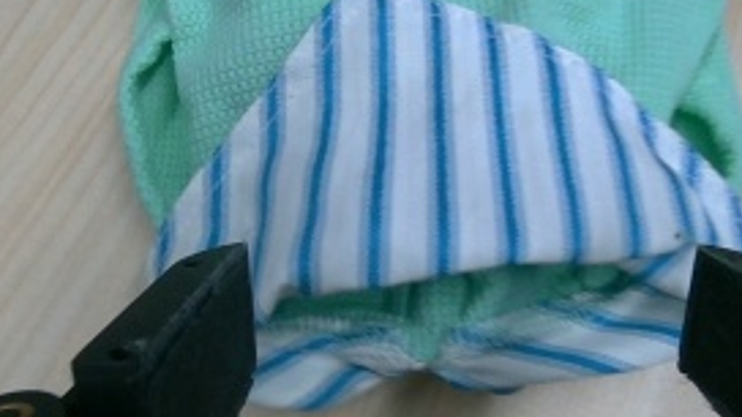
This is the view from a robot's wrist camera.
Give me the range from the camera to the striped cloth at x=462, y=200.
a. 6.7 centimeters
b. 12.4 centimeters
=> b. 12.4 centimeters
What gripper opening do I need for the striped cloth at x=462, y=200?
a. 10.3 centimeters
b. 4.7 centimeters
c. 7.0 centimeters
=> a. 10.3 centimeters
